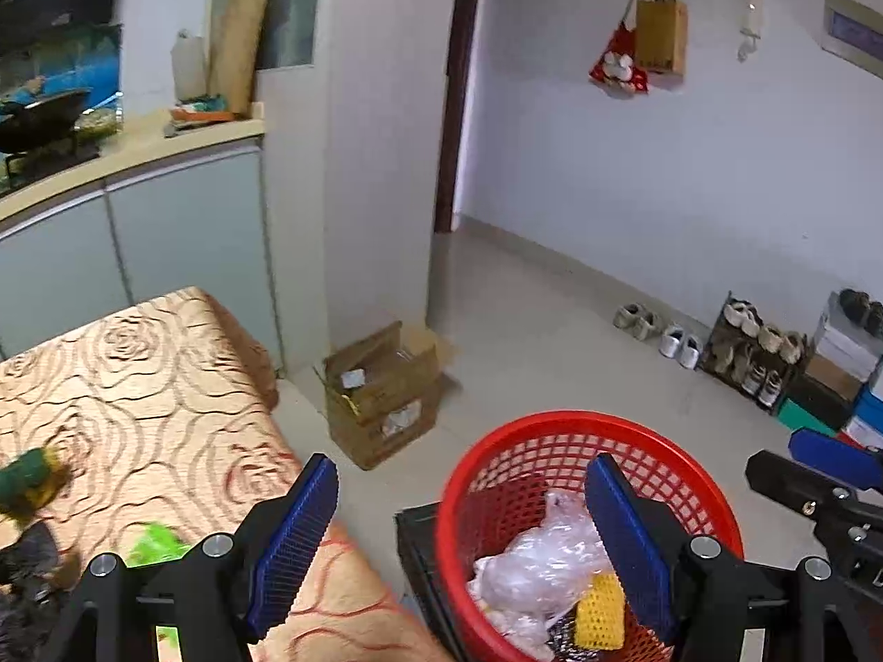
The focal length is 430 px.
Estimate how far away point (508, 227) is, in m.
2.231
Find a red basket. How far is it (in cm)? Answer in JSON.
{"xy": [494, 493], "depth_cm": 31.5}
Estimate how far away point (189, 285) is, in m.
0.870
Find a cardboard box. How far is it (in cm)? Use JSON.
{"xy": [375, 418], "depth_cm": 97.4}
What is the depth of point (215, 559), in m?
0.066
